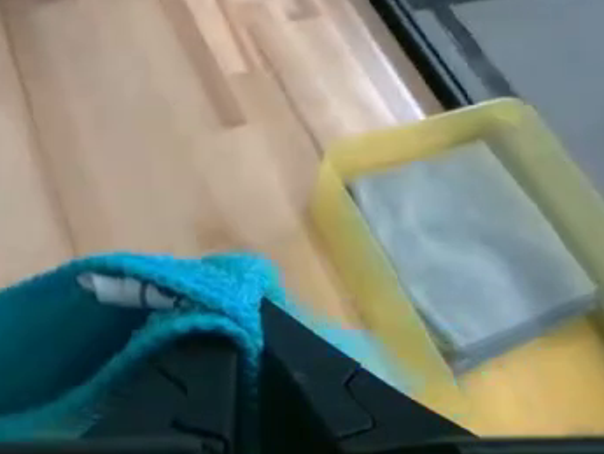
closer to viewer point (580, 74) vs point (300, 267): Point (300, 267)
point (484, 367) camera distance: 42.6 cm
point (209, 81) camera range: 47.6 cm
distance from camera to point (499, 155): 49.3 cm
